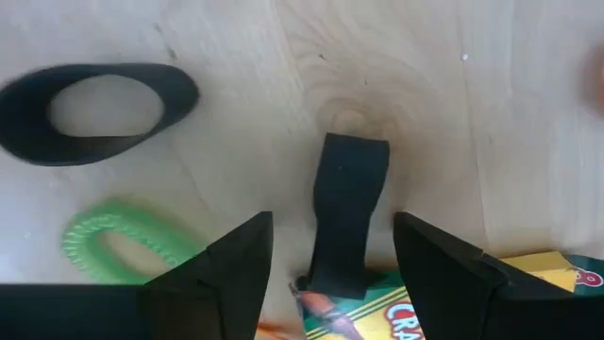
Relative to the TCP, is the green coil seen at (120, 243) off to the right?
No.

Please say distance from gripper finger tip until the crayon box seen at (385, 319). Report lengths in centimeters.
4.1 centimeters.

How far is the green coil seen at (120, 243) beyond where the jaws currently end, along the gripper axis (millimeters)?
6 millimeters.

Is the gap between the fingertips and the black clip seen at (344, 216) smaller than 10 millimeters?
No.

